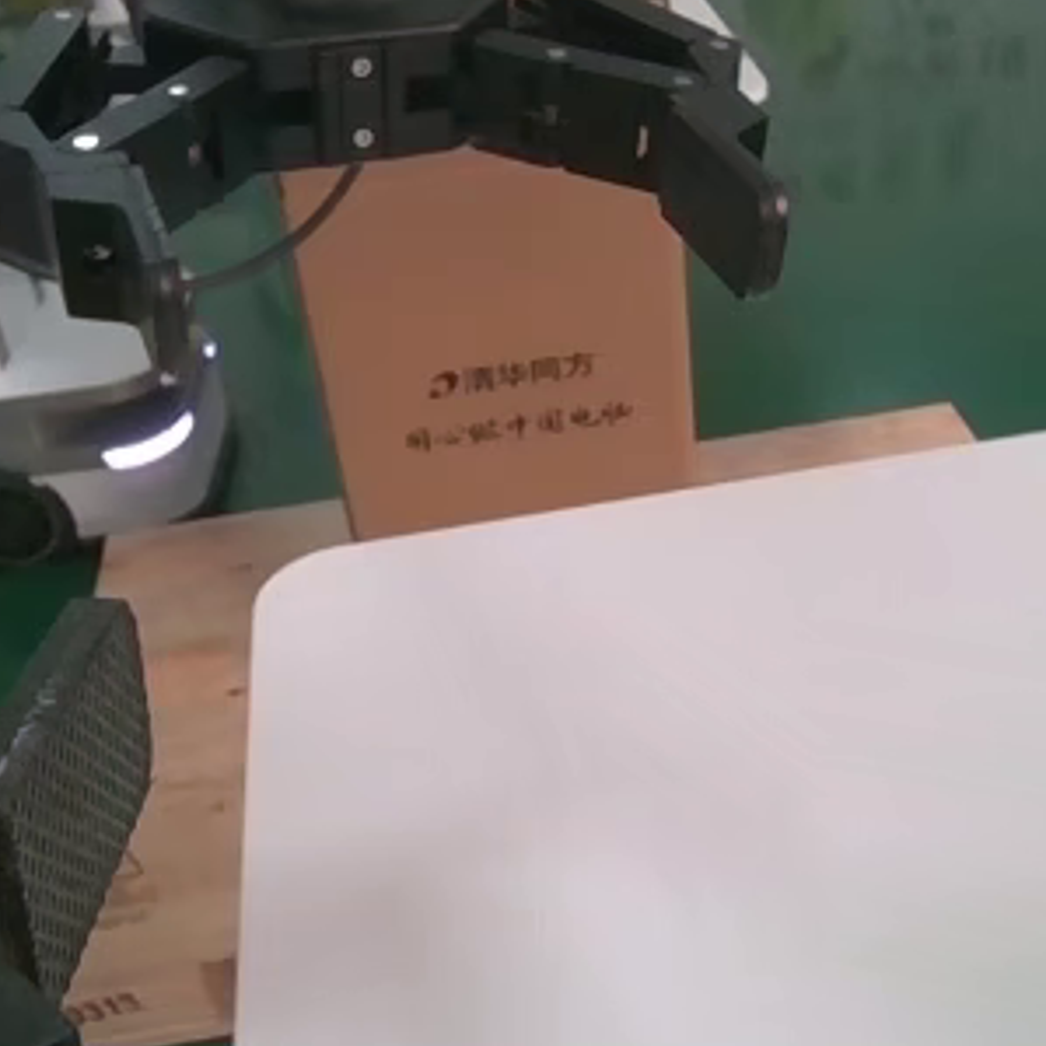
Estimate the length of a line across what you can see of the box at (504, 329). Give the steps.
True size ≈ 35.3 cm
Edges: (320, 360), (682, 300)
Size in the image = √((682 − 320)² + (360 − 300)²) = 367 px
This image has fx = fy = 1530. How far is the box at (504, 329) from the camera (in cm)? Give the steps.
Depth = focal length × true size ÷ size in the image = 1530 × 35.3 ÷ 367 = 147.2 cm
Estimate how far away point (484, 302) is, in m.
1.45
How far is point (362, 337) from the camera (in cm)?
144.6
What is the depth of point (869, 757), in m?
0.65
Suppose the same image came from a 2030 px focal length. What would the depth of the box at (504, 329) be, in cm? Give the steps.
Depth = focal length × true size ÷ size in the image = 2030 × 35.3 ÷ 367 = 195.3 cm
